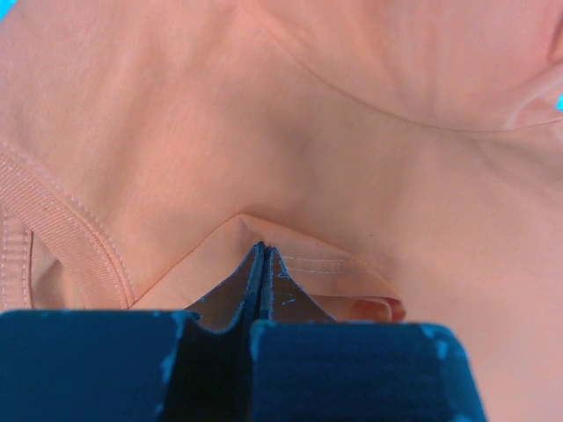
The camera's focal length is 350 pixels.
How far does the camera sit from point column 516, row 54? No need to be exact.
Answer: Its depth is about 15 centimetres.
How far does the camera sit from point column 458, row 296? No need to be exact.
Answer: Its depth is about 20 centimetres.
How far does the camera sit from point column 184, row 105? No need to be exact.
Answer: Its depth is about 14 centimetres.
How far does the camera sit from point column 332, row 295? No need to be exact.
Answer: Its depth is about 18 centimetres.
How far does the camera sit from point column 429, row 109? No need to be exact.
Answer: Its depth is about 16 centimetres.
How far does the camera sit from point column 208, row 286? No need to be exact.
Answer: Its depth is about 17 centimetres.
